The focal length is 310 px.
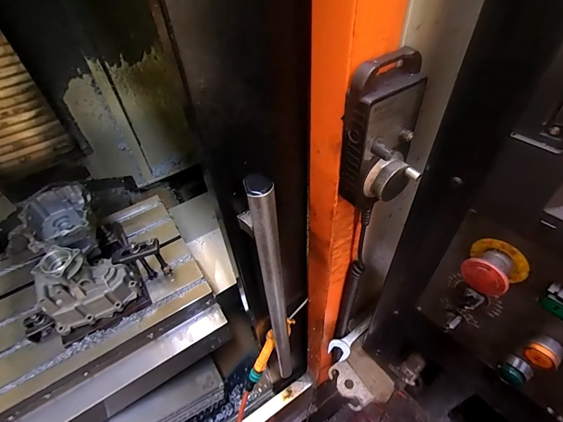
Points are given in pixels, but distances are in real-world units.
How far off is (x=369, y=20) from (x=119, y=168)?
1.70m

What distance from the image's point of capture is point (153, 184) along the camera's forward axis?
1828 mm

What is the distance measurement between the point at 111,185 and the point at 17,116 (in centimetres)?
54.1

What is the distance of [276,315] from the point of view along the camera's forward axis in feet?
1.62

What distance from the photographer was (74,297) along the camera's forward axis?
809 millimetres

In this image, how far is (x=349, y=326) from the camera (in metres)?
0.69

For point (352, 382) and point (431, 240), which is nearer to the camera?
point (431, 240)

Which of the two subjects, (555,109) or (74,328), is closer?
(555,109)

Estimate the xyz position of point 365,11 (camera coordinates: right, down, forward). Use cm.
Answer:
(6.4, -15.2, 24.0)

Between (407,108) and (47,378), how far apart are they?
1.03 m

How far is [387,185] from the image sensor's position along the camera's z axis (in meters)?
0.32

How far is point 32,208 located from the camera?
2.959 feet

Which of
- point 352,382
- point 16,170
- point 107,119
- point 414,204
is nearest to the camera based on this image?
point 414,204

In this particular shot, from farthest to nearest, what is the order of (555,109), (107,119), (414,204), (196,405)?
(107,119) > (196,405) > (414,204) > (555,109)

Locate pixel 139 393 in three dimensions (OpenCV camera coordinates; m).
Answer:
(-0.425, 0.547, 0.943)

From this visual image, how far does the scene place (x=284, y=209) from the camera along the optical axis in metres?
0.45

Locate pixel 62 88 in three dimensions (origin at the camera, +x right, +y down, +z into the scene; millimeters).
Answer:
(-914, -514, 1317)

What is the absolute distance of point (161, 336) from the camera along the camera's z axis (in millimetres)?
944

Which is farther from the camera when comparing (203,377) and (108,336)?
(203,377)

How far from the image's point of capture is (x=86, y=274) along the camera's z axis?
831 mm

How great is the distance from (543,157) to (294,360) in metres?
0.90

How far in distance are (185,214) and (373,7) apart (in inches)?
47.75

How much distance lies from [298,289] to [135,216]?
794 millimetres
